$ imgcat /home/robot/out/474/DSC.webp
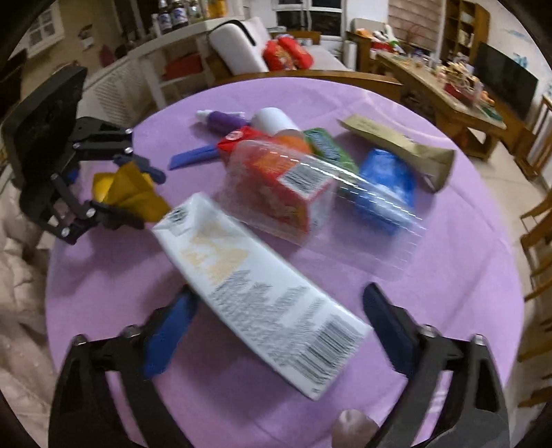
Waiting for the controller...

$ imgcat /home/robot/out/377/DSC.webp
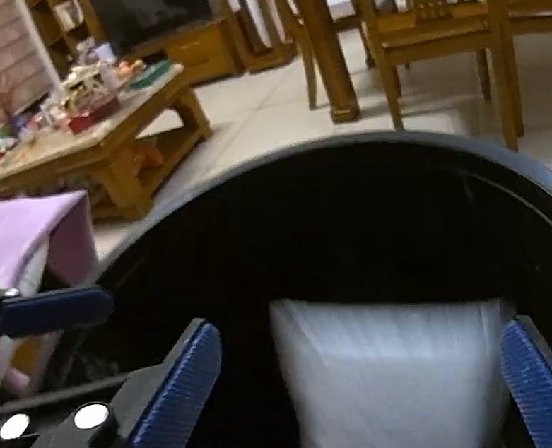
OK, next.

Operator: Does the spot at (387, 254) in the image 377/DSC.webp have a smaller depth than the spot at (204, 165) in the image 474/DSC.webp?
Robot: no
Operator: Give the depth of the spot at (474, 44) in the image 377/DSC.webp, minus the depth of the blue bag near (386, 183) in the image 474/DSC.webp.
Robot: 100.3 centimetres
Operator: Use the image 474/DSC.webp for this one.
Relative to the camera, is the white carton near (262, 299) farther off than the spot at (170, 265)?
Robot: no
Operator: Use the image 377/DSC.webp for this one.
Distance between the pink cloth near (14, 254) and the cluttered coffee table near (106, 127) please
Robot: approx. 159.0 centimetres
